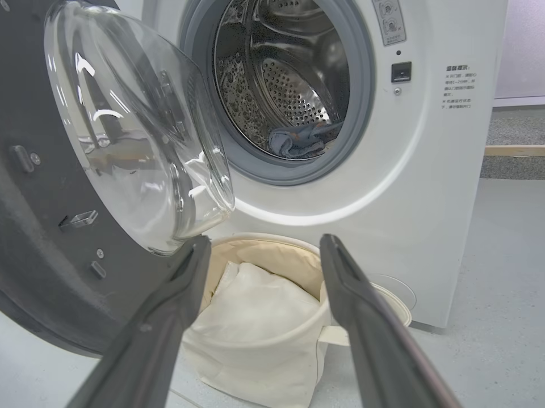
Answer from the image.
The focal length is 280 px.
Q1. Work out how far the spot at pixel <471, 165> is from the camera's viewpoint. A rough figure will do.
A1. That's 34 centimetres.

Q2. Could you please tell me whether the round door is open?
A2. Yes, the round door is standing open.

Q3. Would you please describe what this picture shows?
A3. A two-fingered gripper is positioned near a cream fabric basket in front of a white front-loading washing machine with some blue-grey cloth in its drum.

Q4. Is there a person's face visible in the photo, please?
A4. No, there isn't.

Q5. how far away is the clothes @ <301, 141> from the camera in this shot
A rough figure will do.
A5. It's roughly 59 centimetres from the lens.

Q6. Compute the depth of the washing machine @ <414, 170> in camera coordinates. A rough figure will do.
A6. The camera is 38 centimetres from the washing machine @ <414, 170>.

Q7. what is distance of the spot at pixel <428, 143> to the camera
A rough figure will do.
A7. Depth: 35 centimetres.

